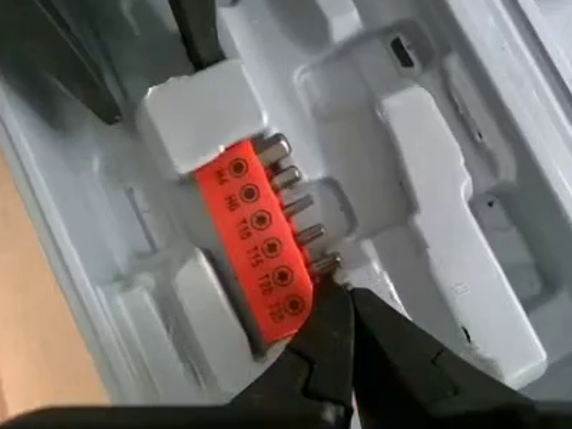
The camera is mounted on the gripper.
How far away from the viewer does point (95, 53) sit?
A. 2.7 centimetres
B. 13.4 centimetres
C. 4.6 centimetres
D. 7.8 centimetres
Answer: B
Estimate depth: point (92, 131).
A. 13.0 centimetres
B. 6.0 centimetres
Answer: A
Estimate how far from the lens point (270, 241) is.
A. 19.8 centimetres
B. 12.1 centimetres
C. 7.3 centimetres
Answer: B
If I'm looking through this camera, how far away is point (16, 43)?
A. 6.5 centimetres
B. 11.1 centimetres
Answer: B
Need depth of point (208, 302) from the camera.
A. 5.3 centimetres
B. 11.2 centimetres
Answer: B
